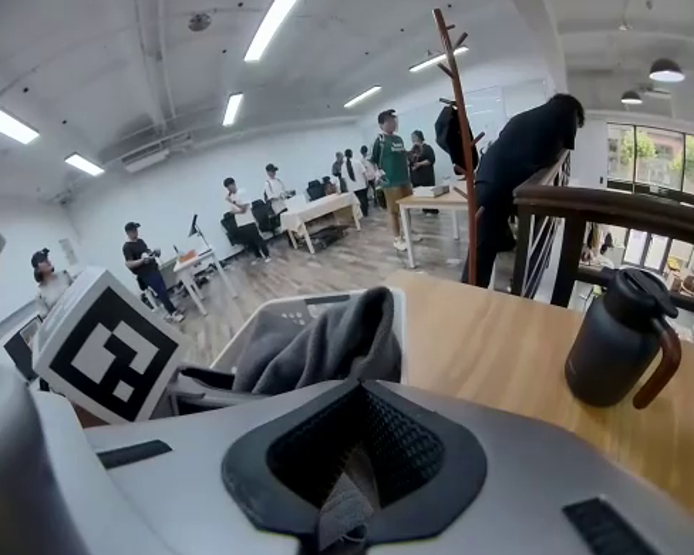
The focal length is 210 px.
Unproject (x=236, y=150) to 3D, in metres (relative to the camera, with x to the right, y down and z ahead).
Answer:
(-2.536, -2.864, 4.172)

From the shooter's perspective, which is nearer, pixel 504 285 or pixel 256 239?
pixel 504 285

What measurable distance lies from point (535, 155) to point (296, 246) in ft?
12.830

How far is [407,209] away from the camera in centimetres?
194.6

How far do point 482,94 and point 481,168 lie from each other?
14.542ft

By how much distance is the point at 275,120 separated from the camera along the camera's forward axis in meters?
4.264

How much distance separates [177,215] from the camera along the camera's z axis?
12.932ft

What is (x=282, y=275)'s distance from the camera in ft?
10.320

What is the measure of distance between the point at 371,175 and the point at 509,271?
417.4 centimetres

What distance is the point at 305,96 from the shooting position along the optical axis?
416.9 cm

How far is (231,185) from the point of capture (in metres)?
3.187

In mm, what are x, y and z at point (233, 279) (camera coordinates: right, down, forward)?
(-2008, 42, 3592)

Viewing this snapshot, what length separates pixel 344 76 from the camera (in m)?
3.834

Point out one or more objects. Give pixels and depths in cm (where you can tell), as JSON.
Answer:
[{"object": "basket", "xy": [290, 320]}, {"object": "coat stand", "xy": [467, 170], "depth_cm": 69.5}]

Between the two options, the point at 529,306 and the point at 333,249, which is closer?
the point at 529,306

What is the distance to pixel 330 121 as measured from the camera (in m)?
5.037

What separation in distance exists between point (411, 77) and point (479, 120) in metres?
1.862

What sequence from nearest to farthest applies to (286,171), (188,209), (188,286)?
(188,286)
(188,209)
(286,171)
